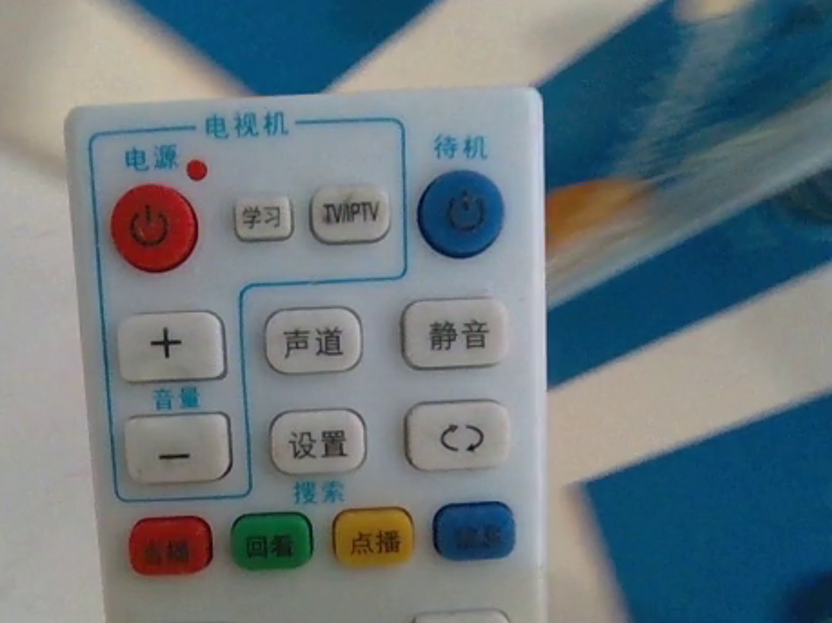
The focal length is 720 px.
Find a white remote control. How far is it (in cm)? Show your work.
Location: (311, 269)
Edge pixels: (95, 474), (544, 468)
Size in pixels = sqrt((544 - 95)**2 + (474 - 468)**2) = 449 px
Physical size ~ 4.6 cm
Depth = focal length * physical size / size in pixels = 720 * 4.6 / 449 = 7.4 cm
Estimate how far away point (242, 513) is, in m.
0.073
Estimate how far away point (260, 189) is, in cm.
6.9
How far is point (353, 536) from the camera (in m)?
0.071
